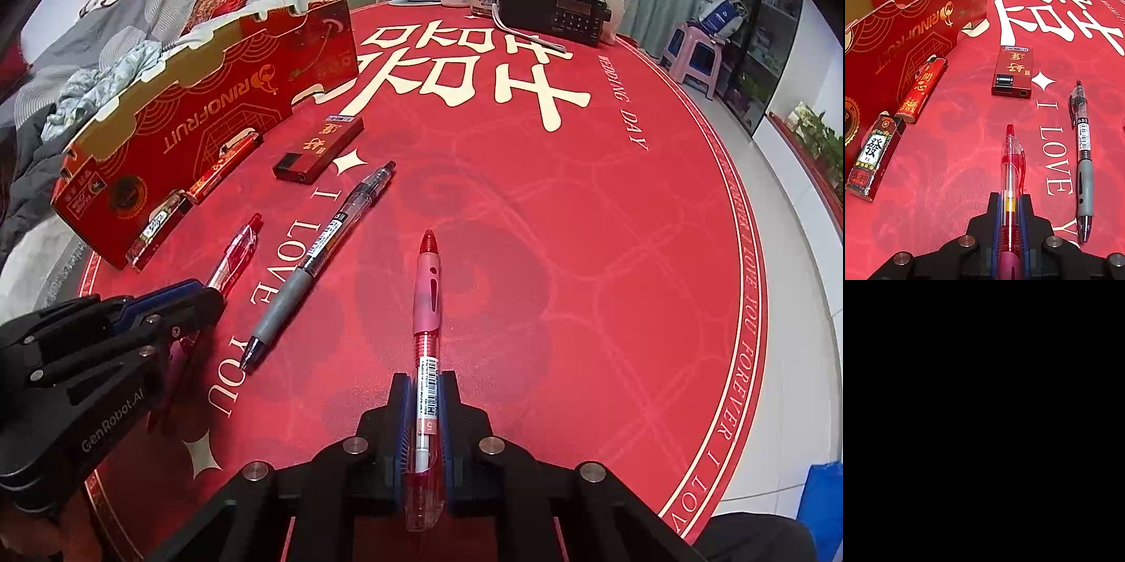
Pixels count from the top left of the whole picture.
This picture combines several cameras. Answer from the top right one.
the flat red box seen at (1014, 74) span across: 33 millimeters
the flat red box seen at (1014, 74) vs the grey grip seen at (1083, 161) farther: The flat red box
